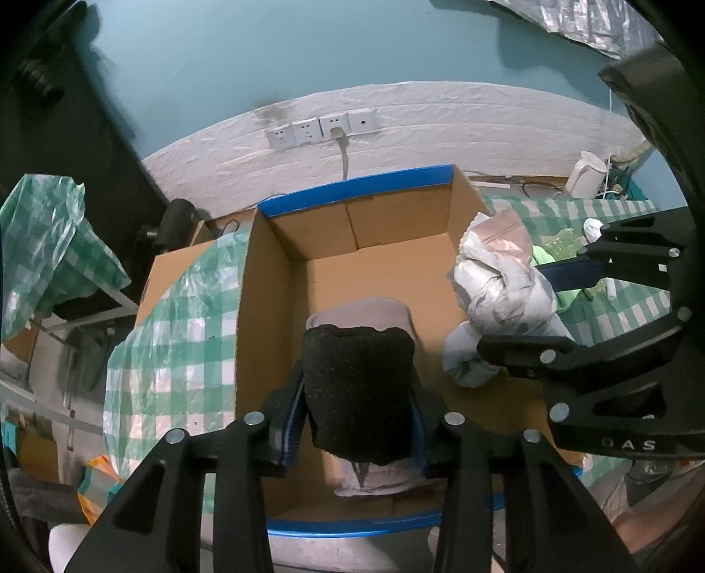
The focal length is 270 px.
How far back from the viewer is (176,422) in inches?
10.81

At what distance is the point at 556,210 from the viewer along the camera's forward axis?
322mm

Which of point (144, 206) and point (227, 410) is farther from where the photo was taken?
point (144, 206)

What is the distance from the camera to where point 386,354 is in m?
0.09

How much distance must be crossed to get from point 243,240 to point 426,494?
392mm

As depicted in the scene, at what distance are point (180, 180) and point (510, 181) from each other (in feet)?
4.11

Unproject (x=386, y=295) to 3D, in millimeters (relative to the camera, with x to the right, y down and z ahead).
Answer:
(42, -3, 315)

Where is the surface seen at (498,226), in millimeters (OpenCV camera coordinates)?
(74, -35, 118)

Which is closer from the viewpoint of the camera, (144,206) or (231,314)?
(231,314)

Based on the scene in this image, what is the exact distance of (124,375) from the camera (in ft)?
0.93

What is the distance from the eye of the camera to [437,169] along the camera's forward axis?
0.829 feet

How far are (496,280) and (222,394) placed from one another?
0.31m

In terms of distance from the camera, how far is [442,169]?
25.2cm

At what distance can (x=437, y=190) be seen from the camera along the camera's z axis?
27.7cm

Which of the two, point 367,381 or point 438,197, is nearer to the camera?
point 367,381

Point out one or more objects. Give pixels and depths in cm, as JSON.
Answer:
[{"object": "open cardboard box", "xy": [379, 273], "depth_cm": 33.1}, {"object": "black knit cloth", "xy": [361, 388], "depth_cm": 8.6}]

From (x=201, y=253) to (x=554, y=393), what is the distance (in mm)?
458

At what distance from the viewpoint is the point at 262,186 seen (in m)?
0.88
